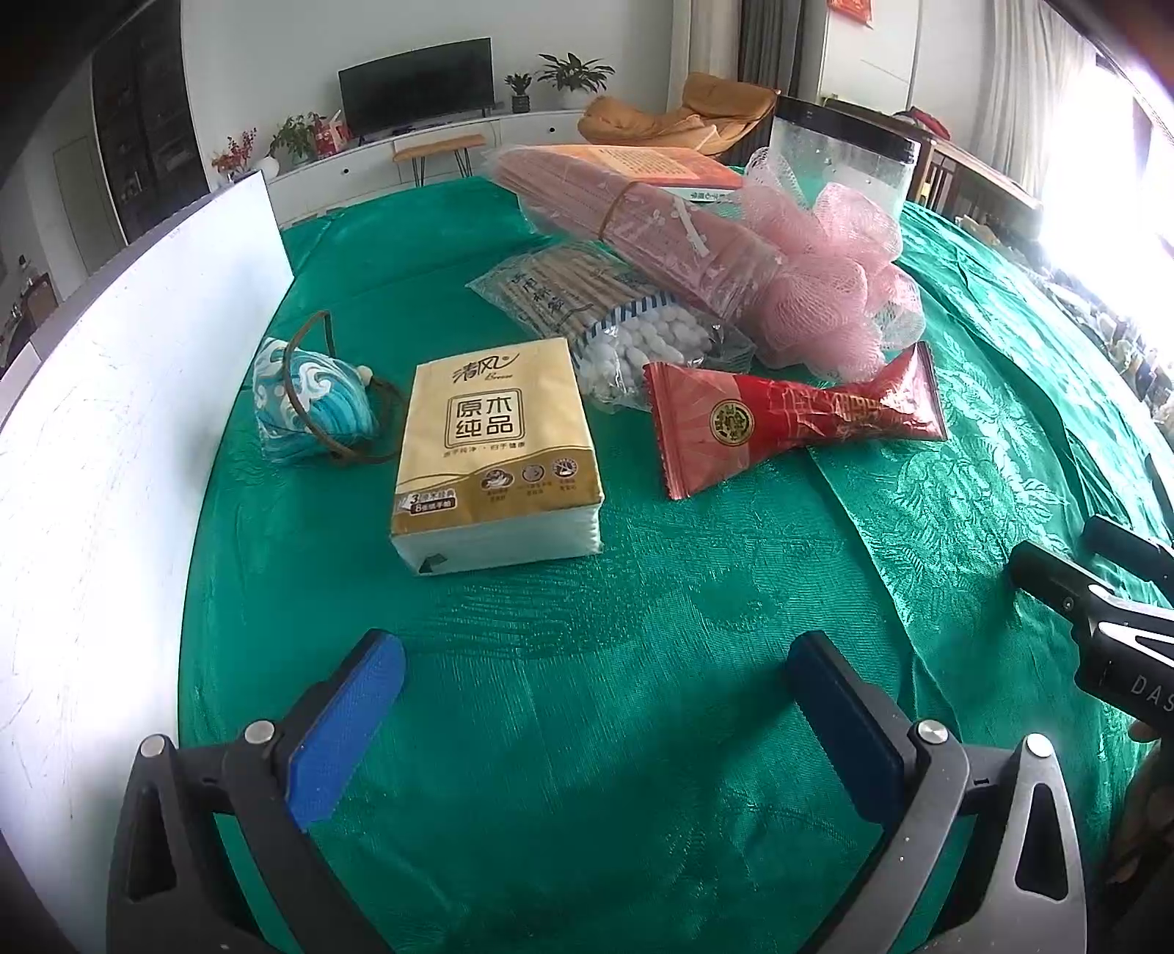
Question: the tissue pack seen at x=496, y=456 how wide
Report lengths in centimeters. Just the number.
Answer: 5.4

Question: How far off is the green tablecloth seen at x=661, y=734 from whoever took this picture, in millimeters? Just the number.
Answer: 99

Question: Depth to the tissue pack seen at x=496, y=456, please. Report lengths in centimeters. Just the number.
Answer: 11.6

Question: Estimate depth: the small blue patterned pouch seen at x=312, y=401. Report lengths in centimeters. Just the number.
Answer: 12.8

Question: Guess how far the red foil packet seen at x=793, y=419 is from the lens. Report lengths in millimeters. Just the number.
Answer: 131

